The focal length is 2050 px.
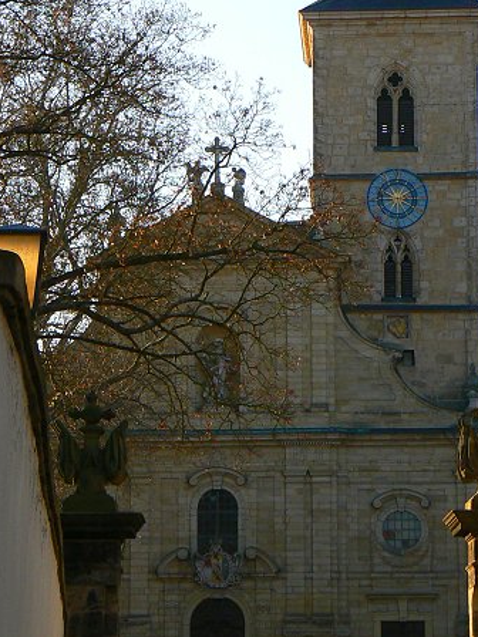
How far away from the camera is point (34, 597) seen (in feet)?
41.9

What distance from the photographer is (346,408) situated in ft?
207

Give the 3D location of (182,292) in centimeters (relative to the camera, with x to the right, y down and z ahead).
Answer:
(-73, -34, 2658)

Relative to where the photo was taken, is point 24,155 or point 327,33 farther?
point 327,33

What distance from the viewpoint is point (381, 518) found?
204 feet

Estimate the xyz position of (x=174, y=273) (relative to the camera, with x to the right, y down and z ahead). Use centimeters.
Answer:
(-79, -55, 2498)

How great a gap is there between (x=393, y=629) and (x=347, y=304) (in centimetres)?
1004

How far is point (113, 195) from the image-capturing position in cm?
2365

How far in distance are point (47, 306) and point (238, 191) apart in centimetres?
404

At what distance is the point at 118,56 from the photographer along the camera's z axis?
2327 cm

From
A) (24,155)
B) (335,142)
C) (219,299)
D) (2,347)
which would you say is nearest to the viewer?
(2,347)

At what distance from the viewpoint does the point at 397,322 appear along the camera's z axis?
2614 inches

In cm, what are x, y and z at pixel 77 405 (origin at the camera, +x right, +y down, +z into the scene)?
(-202, 109, 2576)

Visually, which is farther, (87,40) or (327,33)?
(327,33)

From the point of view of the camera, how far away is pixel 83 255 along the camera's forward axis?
79.0 ft

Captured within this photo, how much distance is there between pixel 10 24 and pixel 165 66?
2.02 metres

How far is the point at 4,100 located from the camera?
23.1 m

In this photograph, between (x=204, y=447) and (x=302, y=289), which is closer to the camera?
(x=302, y=289)

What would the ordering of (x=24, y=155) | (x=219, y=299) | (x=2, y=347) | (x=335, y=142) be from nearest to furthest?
(x=2, y=347), (x=24, y=155), (x=219, y=299), (x=335, y=142)

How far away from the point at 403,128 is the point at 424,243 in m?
4.39

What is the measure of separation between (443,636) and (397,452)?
18.6 feet

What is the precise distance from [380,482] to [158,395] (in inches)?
1473

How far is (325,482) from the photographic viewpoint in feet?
204
